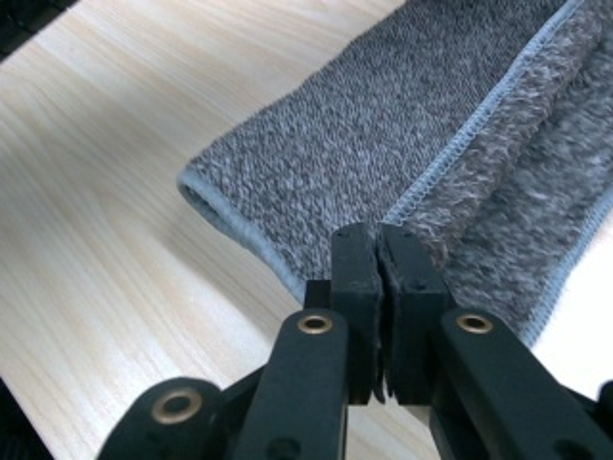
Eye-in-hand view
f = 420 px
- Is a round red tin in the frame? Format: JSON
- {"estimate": false}
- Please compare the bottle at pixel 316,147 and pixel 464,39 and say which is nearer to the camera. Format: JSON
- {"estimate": null}
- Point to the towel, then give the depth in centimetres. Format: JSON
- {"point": [389, 135], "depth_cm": 17.9}
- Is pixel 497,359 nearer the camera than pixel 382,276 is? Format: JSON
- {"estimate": true}
